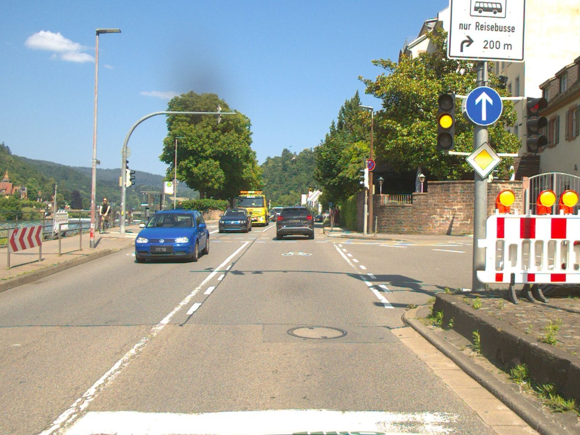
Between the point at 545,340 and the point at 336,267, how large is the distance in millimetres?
9693

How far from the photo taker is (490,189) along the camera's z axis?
27.4 m

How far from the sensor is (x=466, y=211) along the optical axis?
90.8 feet

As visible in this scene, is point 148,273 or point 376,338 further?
point 148,273

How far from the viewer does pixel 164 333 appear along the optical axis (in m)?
7.13

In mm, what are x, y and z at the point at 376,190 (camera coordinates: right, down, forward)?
(5376, -1562, 35996)

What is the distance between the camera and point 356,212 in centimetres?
3951

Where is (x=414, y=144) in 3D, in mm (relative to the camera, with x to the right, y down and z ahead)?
(6298, -3538, 29409)

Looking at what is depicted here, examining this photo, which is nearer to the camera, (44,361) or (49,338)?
(44,361)

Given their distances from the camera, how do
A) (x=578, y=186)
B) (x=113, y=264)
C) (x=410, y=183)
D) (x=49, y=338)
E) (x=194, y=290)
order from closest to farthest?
1. (x=49, y=338)
2. (x=194, y=290)
3. (x=113, y=264)
4. (x=578, y=186)
5. (x=410, y=183)

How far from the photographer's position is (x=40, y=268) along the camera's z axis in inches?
525

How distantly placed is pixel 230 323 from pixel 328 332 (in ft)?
4.55

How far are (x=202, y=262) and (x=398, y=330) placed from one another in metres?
9.28

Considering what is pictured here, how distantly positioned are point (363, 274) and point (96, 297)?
5.72 metres

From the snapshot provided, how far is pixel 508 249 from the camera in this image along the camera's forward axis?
19360mm

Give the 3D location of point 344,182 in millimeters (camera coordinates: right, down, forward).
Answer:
(4276, -2644, 45983)

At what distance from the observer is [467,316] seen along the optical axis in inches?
268

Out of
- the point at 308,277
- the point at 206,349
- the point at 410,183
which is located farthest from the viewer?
the point at 410,183

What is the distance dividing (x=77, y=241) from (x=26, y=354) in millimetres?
15838

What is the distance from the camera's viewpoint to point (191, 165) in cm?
7958

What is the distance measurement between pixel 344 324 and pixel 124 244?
52.8 feet

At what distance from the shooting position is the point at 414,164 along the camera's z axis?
98.5 ft

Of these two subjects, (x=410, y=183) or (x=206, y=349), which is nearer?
(x=206, y=349)
